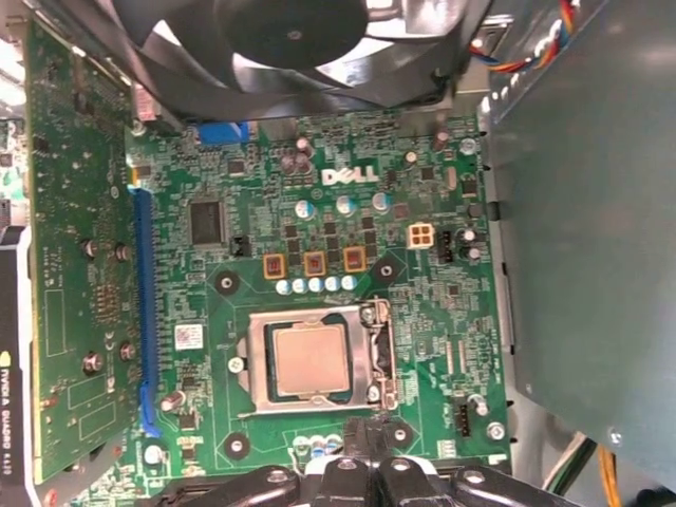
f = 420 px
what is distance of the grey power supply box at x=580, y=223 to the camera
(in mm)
Approximately 137mm.
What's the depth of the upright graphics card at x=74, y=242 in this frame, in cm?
Approximately 14.5cm.
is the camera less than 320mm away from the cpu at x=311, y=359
Yes.
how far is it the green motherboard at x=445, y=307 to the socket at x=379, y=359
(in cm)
Approximately 3.9cm.
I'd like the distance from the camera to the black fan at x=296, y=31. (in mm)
Approximately 102mm.
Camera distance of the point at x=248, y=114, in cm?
Approximately 14.6cm.
